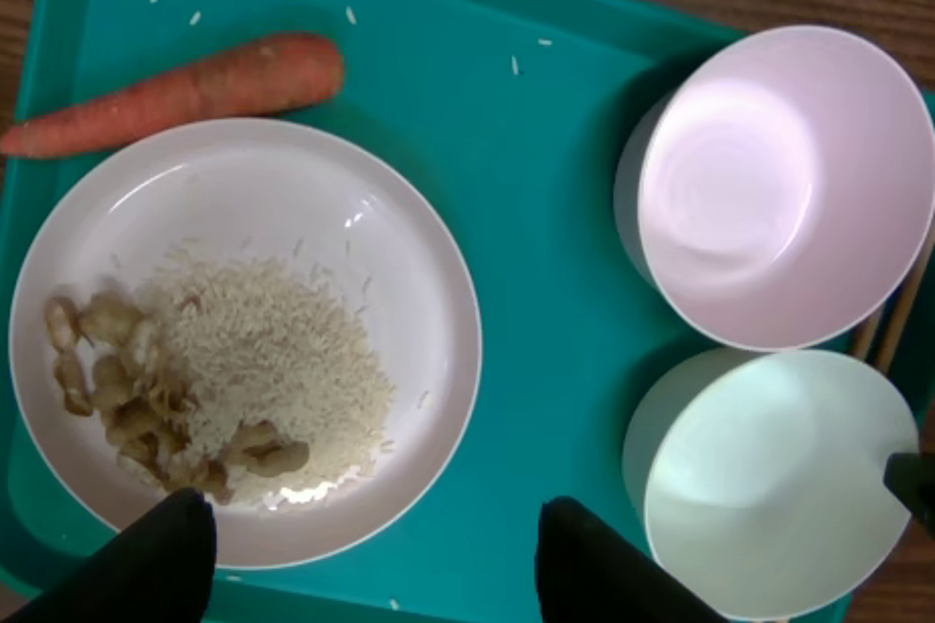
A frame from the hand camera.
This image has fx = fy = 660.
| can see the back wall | No. |
